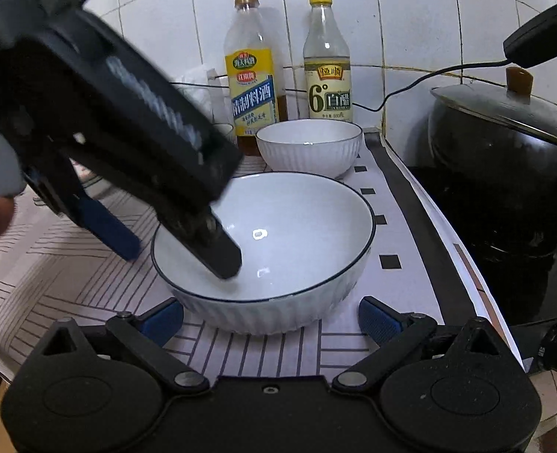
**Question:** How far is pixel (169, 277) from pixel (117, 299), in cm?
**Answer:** Close to 8.9 cm.

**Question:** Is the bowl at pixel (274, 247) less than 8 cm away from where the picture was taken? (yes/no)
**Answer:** no

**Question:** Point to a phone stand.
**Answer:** I can't see the phone stand here.

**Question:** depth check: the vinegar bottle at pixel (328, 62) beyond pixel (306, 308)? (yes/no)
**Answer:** yes

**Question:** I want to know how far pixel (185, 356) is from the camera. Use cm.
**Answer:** Roughly 13.0 cm from the viewpoint.

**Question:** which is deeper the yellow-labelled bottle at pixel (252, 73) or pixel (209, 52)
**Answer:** Pixel (209, 52) is farther.

